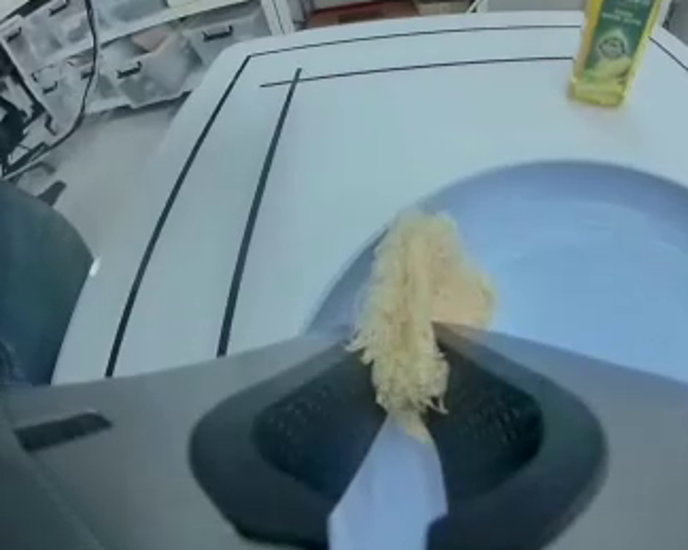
What is the distance between the camera and the pale blue plate at (661,266)? Reply in plain English.
It's about 0.12 m away.

Which is farther from the spot the photo was taken from, point (536,234) or point (183,24)? Reply in plain English.
Point (183,24) is the farther one.

At what distance from the camera does point (234,11) appear? Reply in plain English.
Close to 1.25 m.

is point (122,13) closer than 0.5 m to the camera
no

Depth of point (680,175) from the viewer? Reply in plain English.
Maybe 0.14 m.

Find the distance between point (226,43) and the camera. Reply in plain English.
1.36 m.

